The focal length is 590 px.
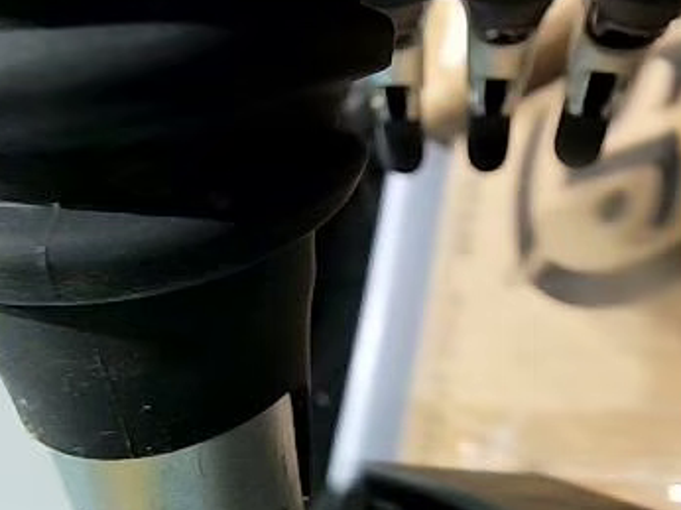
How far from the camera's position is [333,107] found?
6.2 cm

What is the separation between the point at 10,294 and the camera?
55mm

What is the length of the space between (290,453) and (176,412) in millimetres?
20

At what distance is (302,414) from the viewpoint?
0.276 ft

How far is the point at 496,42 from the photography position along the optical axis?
0.461 feet

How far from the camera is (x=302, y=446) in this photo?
0.289 ft

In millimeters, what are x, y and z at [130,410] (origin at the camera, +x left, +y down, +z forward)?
(22, 17, 68)

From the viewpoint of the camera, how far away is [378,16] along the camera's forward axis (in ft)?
0.204

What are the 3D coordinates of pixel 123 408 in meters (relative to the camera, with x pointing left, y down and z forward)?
(0.023, 0.016, 0.067)

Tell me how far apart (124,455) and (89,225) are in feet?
0.101

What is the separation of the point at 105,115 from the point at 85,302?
18 mm

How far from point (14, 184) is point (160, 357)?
0.022m

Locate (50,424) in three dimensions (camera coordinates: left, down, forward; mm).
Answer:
(31, 18, 68)

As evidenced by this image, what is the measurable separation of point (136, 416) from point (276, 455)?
0.020m

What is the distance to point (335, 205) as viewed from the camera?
0.063 meters

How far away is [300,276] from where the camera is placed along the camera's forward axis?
0.224 feet

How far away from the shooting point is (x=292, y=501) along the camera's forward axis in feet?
0.281
